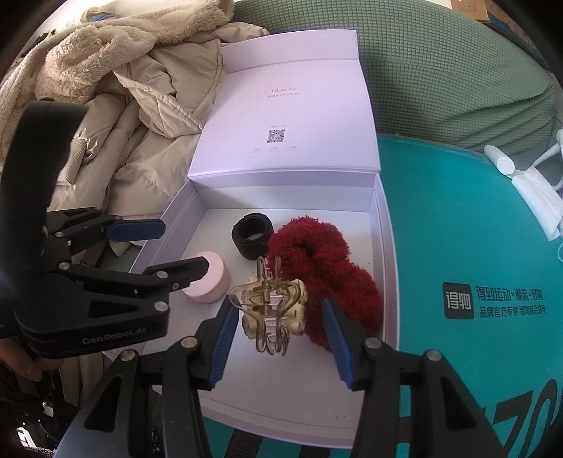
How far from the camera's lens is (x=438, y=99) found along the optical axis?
10.66 inches

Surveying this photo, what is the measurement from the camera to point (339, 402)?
12.8 centimetres

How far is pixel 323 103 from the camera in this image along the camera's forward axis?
0.220m

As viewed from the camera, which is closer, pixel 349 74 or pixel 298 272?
pixel 298 272

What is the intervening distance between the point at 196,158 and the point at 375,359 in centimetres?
27.5

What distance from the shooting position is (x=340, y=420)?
0.389 feet

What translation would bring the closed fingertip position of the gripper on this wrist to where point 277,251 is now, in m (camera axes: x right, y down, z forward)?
(-0.003, -0.031, 0.034)

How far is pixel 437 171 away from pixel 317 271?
276 millimetres

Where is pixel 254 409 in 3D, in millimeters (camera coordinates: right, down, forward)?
(-20, 131, 135)

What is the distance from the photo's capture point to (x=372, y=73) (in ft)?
0.932

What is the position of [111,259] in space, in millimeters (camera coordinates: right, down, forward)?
(-282, 25, 282)

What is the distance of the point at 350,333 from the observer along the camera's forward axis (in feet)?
0.274

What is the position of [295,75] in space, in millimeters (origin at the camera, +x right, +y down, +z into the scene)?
(22, -245, 245)

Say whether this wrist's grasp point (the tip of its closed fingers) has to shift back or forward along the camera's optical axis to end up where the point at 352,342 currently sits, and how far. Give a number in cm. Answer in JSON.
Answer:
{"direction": "back", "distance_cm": 5.2}

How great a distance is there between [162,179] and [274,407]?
286 mm

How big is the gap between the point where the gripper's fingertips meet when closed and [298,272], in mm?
29

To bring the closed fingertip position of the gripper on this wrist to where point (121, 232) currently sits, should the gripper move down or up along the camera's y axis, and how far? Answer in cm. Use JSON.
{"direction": "up", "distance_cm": 4.5}

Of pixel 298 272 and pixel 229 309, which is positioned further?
pixel 298 272

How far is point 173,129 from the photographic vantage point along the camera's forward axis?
244 millimetres

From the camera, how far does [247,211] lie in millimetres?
266

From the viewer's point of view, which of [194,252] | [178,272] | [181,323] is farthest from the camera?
[194,252]

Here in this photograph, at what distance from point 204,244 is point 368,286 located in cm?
18.9

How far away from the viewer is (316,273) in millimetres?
148

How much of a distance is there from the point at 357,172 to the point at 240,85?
0.233 m

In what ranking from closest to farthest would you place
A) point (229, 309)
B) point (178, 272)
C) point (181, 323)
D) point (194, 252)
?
point (229, 309) < point (178, 272) < point (181, 323) < point (194, 252)

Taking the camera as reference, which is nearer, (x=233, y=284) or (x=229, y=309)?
(x=229, y=309)

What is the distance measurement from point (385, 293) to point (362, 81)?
265mm
